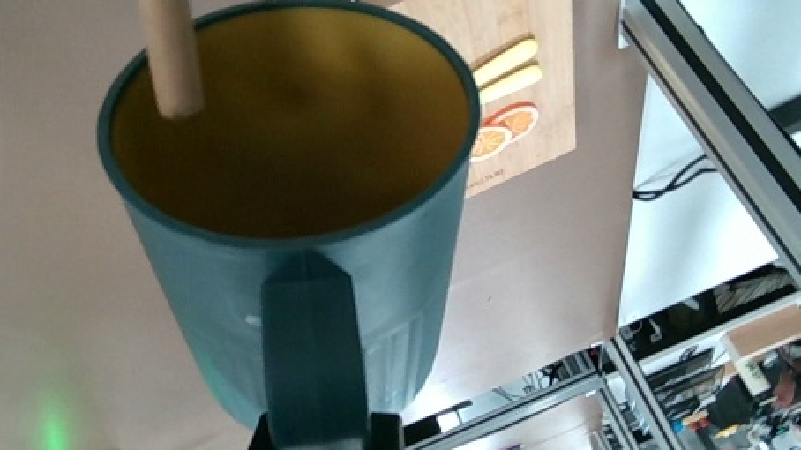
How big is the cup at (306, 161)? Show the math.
Actual span ≈ 11.5 cm
Opposite edges: (234, 7), (416, 393)
Span in the image = √((416 - 234)² + (393 - 7)²) = 427 px
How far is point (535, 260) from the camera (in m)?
1.051
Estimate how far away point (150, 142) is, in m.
0.168
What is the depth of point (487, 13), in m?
0.516
